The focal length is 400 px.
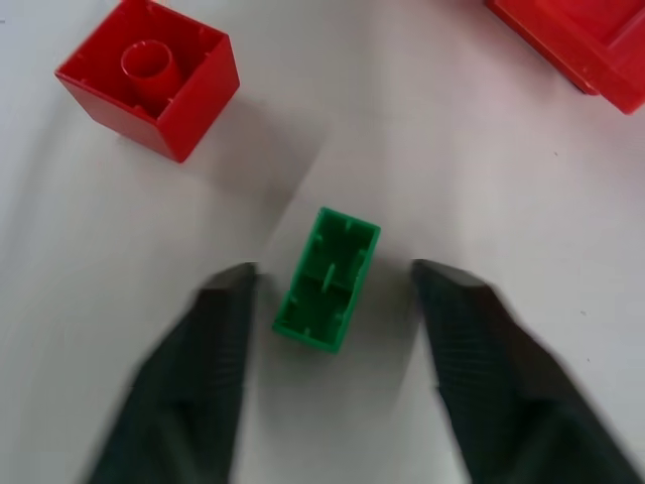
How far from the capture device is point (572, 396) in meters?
0.064

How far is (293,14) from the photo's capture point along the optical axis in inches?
5.12

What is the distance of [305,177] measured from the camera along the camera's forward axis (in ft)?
0.376

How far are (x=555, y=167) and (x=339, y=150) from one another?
0.065m

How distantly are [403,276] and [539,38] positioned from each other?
75 millimetres

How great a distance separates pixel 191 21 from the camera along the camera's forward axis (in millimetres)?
98

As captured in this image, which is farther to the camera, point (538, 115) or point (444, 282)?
point (538, 115)

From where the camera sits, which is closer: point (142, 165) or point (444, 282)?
point (444, 282)

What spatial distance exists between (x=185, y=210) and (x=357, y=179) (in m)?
0.049

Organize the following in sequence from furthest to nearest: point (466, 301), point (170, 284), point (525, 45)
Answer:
point (525, 45) → point (170, 284) → point (466, 301)

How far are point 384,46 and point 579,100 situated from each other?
0.210 feet

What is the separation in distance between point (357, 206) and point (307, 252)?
0.079 feet

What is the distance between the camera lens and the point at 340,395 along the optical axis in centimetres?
9.6

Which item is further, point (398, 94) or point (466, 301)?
point (398, 94)

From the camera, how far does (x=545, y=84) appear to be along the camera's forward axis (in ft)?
0.412

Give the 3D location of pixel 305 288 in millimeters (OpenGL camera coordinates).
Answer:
(-3, -12, -99)

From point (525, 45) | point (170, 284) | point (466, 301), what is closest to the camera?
point (466, 301)

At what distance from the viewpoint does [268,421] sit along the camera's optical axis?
0.093 m

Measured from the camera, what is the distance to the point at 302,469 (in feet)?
0.294

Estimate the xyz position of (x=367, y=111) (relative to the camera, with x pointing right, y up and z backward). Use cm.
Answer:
(1.5, 3.9, -12.0)

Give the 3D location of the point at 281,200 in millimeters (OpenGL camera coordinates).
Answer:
(-10, 12, -113)

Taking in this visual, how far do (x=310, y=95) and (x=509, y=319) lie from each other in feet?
0.282

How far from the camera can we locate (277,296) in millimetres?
104
